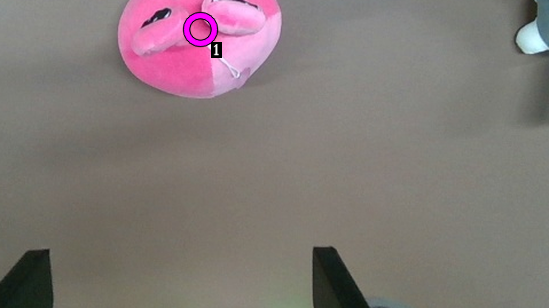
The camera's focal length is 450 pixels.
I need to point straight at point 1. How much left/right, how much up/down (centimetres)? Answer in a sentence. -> It needs 0.2 centimetres to the right and 9.2 centimetres up.
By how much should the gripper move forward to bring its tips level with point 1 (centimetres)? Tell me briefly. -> Estimated 28.9 centimetres.
